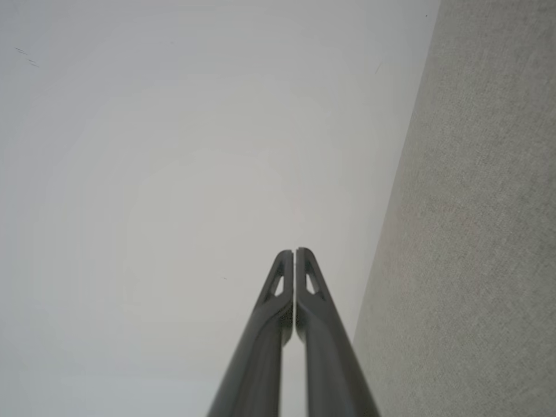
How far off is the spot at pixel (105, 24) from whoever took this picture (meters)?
0.463 meters

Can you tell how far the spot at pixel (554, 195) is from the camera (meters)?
0.140 meters

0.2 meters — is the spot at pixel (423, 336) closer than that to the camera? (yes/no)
no

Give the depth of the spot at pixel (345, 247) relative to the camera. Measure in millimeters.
629 millimeters

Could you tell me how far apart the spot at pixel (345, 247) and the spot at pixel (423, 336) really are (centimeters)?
35.9 centimeters

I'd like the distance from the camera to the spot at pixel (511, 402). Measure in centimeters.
16.2 centimeters

